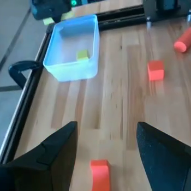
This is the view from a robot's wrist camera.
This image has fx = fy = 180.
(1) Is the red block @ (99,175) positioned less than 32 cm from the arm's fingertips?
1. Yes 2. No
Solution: 1. Yes
